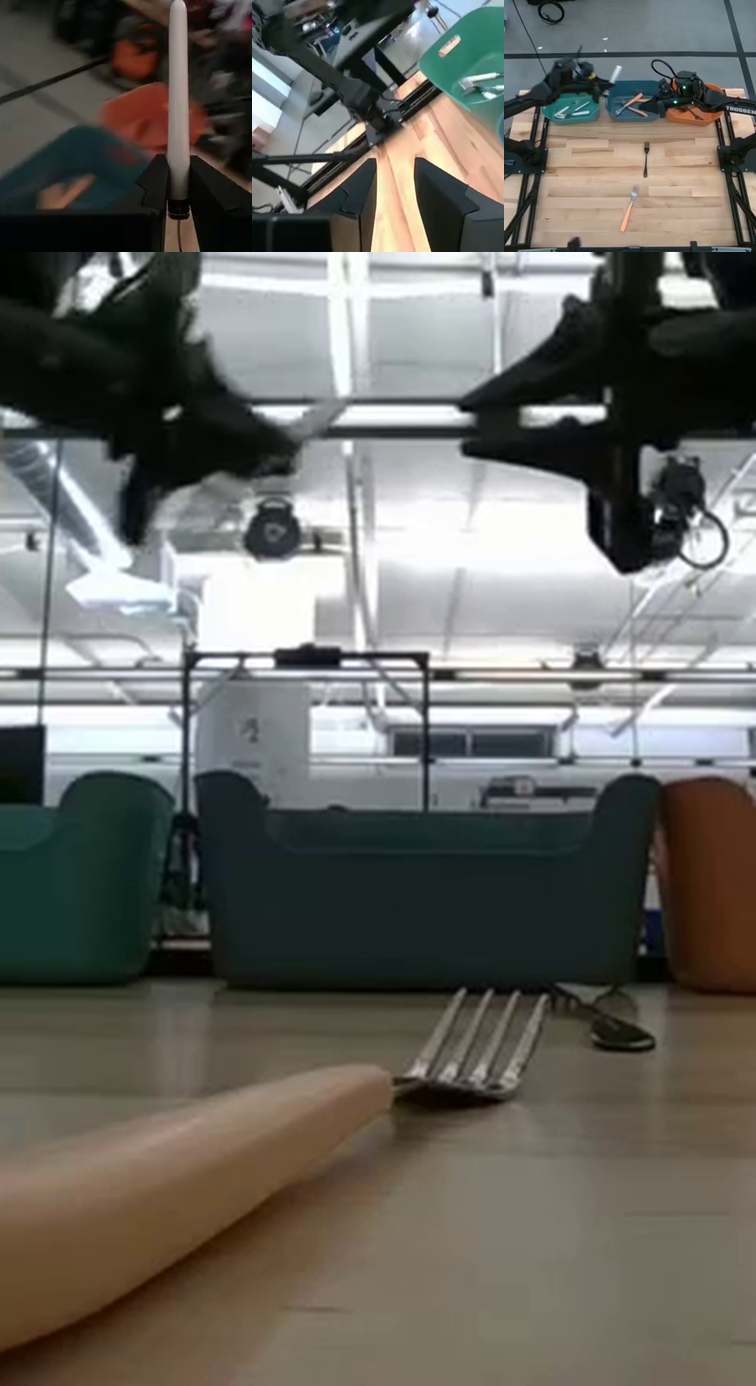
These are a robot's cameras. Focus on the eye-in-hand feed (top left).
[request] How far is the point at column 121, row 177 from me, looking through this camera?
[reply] It's 1.4 feet away.
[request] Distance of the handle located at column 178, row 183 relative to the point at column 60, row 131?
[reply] Straight line: 5.7 feet.
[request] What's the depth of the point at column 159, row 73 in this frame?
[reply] 9.0 feet, roughly.
